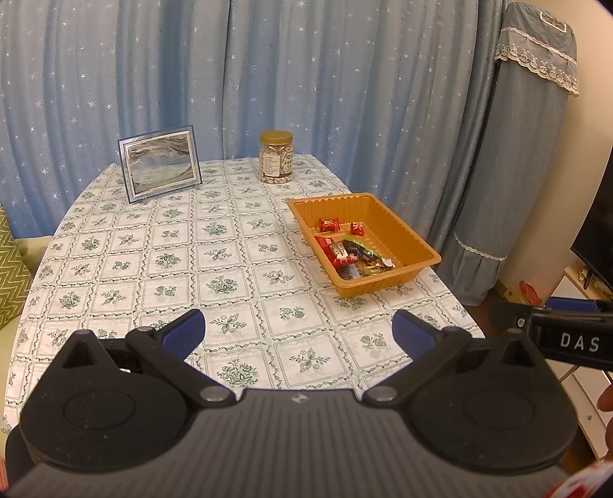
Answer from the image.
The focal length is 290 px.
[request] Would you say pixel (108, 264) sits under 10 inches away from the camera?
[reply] No.
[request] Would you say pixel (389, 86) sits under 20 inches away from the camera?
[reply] No.
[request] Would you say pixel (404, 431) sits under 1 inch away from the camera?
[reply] No.
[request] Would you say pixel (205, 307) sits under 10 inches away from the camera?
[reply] No.
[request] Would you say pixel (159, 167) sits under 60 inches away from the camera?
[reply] Yes.
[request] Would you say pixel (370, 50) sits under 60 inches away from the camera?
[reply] Yes.
